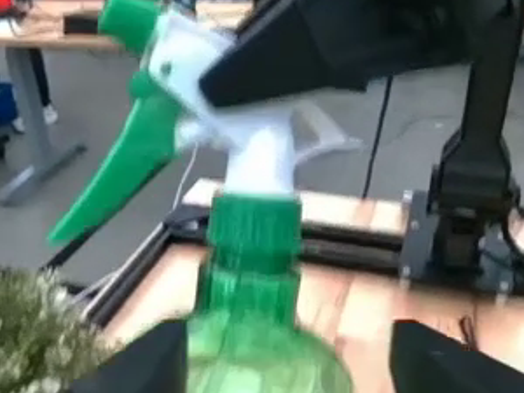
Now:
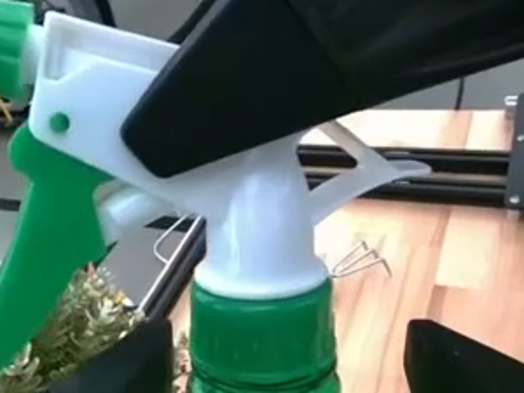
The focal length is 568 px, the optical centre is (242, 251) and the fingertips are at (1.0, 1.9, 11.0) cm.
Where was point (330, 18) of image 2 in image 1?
[324, 37]
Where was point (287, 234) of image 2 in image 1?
[280, 166]
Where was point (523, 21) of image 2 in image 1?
[416, 54]
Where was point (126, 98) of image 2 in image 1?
[203, 63]
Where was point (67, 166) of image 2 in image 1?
[163, 98]
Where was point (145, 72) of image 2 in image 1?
[214, 51]
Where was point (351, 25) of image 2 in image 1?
[334, 42]
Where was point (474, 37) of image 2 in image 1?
[392, 59]
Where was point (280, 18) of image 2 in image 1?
[303, 33]
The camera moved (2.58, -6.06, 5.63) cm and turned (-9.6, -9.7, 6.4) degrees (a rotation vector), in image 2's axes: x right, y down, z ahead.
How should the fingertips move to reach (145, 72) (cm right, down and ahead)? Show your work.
Same point in image 1: (214, 51)
Lens distortion: small
With the camera's turn undone = (214, 51) rotated by (9.6, 9.7, -6.4) degrees = (282, -65)
Shift in x = 282 - 145 = 137 px
Pixels from centre = 282 - 242 = 40 px
Depth = (focal length * move right - pixels from centre * move ahead) / shift = (568 * 2.58 - 40 * 5.63) / 137 = (1465.44 - 225.2) / 137 = 1240.24 / 137 = 9.1 cm
Right of the camera = (x - centre x) * depth / focal length = (145 - 242) * 9.1 / 568 = -1.6 cm
Down from the camera = (y - centre y) * depth / focal length = (72 - 251) * 9.1 / 568 = -2.9 cm
From the fingertips = (right, down, depth) - fingertips = (-1.6, -2.9, 9.1) - (1.0, 1.9, 11.0) = (-2.6, -4.8, -1.9) cm
Is that point where the fingertips would close? no
